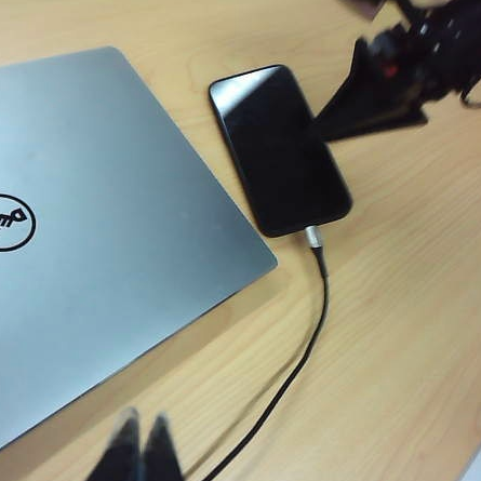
The phone lies roughly 35.7 cm from the fingertips.
The laptop at pixel x=37, y=216 lies roughly 23.7 cm from the fingertips.
